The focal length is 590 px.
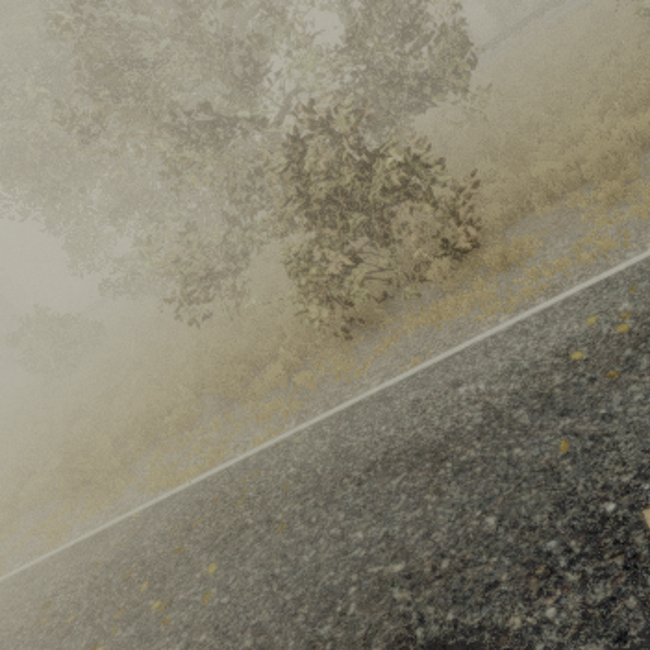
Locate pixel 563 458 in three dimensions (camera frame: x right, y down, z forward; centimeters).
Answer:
(202, 112, 480)

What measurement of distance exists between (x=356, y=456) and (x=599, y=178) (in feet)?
19.4

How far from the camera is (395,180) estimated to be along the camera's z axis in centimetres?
849

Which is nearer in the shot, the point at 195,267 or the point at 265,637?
the point at 265,637

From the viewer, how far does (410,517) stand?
17.8 feet

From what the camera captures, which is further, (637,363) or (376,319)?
(376,319)

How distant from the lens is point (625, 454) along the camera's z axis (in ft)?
14.5

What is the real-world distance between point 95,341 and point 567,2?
936 inches

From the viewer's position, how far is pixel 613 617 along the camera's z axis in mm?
3532

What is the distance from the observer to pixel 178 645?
6.10 m

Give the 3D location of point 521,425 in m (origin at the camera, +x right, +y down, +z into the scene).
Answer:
(1.88, 0.95, 5.47)

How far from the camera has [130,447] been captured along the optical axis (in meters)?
12.3

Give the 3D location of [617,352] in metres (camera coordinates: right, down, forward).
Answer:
(2.83, 0.27, 5.43)

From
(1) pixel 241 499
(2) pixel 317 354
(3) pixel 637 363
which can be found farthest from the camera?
(2) pixel 317 354

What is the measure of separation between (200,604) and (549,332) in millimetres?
4757

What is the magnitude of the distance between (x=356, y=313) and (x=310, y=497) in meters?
4.07

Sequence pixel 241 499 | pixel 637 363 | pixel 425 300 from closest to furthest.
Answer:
pixel 637 363, pixel 241 499, pixel 425 300

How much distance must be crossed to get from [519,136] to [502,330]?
824 centimetres

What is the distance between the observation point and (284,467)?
25.5 feet

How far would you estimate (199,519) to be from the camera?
807 cm

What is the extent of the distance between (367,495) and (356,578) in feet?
3.31

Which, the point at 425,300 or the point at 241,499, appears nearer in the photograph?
the point at 241,499

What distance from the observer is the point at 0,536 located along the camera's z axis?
1332cm
